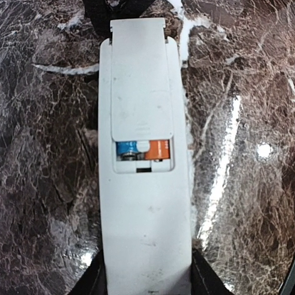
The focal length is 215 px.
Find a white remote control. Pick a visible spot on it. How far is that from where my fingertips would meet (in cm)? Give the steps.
Where the fingertips would meet: at (149, 259), depth ≈ 9.2 cm
White remote control: at (146, 232), depth ≈ 7.7 cm
Ahead = object depth - fingertip depth = 7.7 - 9.2 = -1.5 cm
Right of the fingertips ≈ -0.2 cm
Down from the fingertips ≈ -2.1 cm
Distance = sqrt(ahead^2 + right^2 + down^2) = sqrt((-1.5)^2 + (-0.2)^2 + (-2.1)^2) = 2.6 cm
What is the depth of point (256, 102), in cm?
10.6
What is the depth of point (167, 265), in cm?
7.6
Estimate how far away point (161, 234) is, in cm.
7.7
